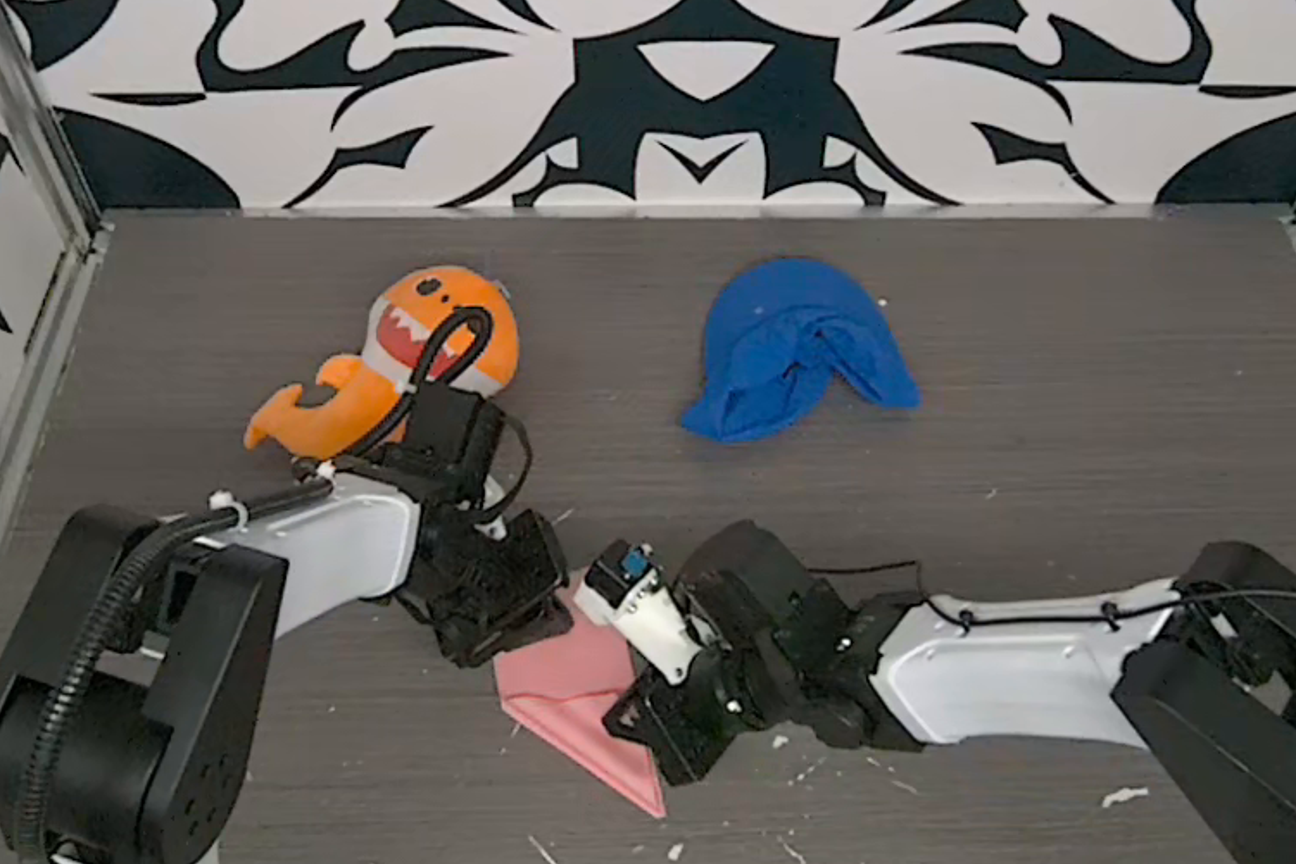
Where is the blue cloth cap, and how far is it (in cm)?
(775, 338), 107.3 cm
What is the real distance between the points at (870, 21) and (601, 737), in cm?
64.0
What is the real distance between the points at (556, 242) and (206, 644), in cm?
80.0
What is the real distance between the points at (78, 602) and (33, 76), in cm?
78.3
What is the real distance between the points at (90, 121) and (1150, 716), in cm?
105.2
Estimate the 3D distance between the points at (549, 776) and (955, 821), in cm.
27.6
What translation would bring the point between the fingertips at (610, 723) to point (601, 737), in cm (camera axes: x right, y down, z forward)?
-0.6, 0.7, -0.8
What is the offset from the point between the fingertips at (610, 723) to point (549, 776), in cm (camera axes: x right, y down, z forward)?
-4.1, 3.4, -1.0
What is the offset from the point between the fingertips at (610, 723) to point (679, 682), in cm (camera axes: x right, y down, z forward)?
4.6, -4.9, -8.0
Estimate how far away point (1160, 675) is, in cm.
51.3
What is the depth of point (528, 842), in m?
0.872
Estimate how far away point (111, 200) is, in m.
1.284
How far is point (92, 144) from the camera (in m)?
1.225
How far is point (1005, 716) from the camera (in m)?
0.627
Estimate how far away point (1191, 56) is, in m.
1.167
